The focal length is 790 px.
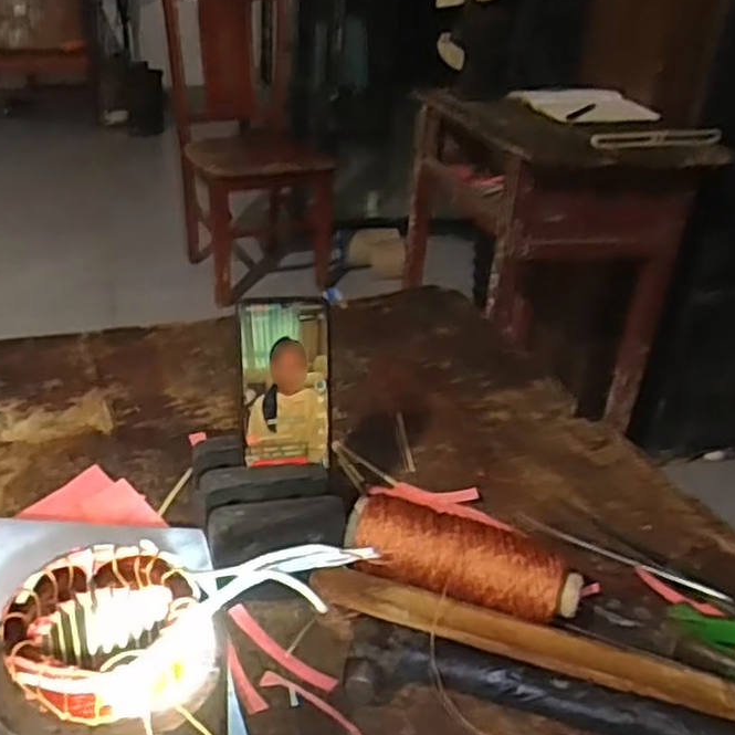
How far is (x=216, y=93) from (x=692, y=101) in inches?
59.48

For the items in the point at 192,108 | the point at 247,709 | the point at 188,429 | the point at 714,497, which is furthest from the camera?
the point at 192,108

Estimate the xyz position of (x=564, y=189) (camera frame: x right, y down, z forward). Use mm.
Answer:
(322, -293, 1360)

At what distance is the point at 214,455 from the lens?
64.0 centimetres

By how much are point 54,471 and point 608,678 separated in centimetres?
49.0

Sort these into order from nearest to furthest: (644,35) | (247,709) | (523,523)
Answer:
1. (247,709)
2. (523,523)
3. (644,35)

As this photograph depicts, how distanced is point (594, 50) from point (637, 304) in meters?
0.55

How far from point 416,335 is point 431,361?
0.153ft

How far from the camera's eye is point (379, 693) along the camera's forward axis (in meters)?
0.54

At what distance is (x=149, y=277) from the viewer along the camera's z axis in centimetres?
252.0

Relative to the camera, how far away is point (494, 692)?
0.54 m

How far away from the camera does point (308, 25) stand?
2690 mm

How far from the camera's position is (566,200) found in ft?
4.50

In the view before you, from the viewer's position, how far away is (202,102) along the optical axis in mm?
2527

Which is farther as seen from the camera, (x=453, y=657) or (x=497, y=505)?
(x=497, y=505)

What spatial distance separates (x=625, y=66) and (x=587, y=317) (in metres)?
0.52

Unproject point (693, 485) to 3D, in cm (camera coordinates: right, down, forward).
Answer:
(71.8, 26.4, 183.9)

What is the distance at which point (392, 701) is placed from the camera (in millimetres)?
540

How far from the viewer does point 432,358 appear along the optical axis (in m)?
0.95

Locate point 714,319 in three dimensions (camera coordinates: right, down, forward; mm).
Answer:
(705, -96, 1709)

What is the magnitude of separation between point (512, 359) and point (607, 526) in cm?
31.1

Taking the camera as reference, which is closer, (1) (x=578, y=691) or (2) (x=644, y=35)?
(1) (x=578, y=691)

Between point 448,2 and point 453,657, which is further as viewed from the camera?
point 448,2
